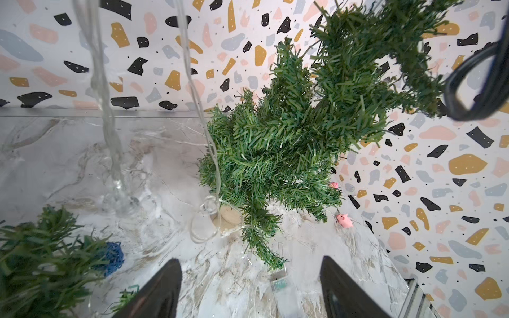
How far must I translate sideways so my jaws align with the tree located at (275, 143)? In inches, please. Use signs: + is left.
-1.2
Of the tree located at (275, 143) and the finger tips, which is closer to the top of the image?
The tree located at (275, 143).
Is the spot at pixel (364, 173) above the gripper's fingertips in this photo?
Yes.
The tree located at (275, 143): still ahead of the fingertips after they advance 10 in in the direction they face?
No.
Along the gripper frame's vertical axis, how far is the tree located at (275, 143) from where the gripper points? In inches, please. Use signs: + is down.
-0.4
